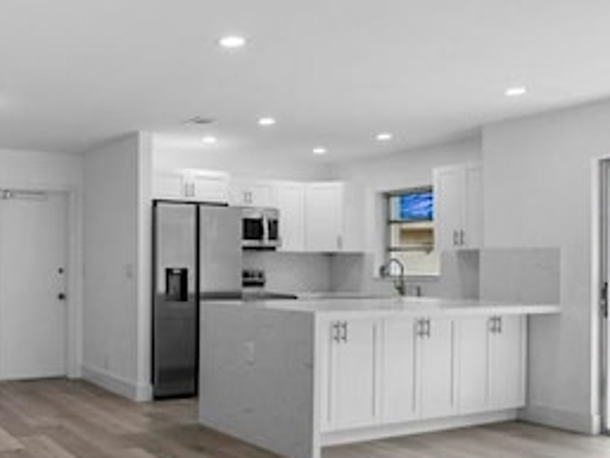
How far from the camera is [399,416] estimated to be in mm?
5244

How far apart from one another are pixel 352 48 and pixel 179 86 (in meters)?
1.28

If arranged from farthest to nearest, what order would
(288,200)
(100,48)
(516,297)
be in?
(288,200)
(516,297)
(100,48)

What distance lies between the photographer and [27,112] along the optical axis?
5351 millimetres

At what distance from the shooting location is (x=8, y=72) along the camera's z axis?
167 inches

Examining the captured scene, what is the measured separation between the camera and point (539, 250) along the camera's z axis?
243 inches

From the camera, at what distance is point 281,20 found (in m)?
3.68

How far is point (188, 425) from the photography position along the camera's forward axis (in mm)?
5304

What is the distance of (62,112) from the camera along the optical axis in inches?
214

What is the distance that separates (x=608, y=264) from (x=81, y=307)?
4.85m

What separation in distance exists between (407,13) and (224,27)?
89 cm

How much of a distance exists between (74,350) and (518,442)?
14.4 feet

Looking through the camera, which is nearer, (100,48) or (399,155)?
(100,48)

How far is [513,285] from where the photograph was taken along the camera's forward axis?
633 centimetres

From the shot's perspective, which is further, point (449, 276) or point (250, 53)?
point (449, 276)

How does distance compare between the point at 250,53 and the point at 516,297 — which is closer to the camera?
the point at 250,53

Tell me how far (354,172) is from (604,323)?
3.51 meters

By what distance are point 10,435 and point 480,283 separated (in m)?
4.18

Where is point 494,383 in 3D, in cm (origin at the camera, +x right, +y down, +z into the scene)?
(143, 123, 597)

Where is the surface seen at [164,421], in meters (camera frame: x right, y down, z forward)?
(-1.11, 1.53, 5.42)

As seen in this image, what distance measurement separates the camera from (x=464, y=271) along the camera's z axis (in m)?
6.90

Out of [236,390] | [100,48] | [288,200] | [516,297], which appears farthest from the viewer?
[288,200]

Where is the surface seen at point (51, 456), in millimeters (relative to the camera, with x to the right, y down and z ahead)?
(-1612, 1460, 4190)
